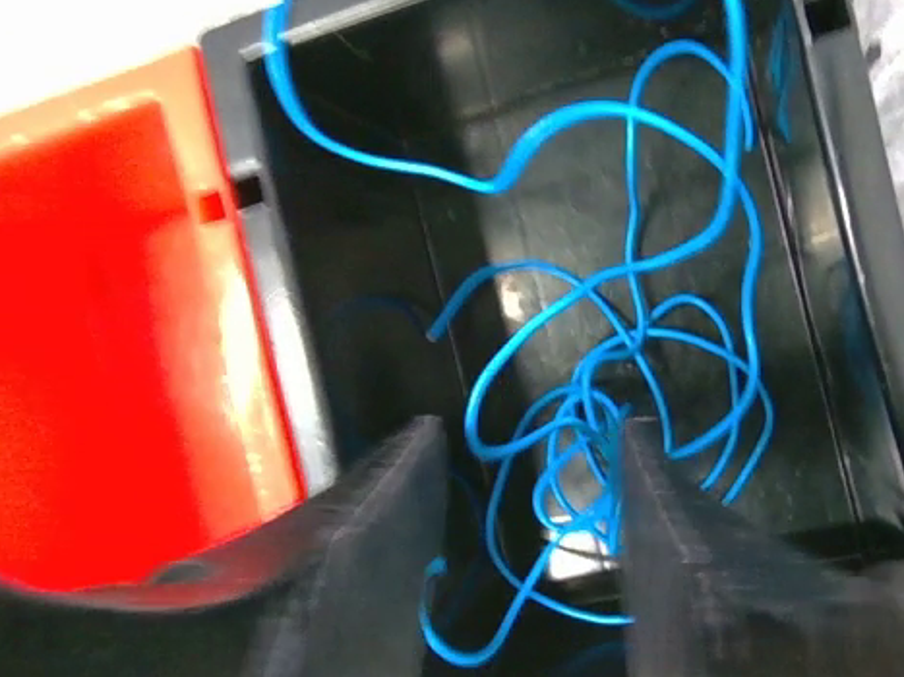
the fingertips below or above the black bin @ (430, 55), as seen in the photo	below
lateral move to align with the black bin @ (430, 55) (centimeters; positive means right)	-2.3
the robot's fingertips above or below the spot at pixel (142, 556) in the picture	above
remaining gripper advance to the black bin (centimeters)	7.4
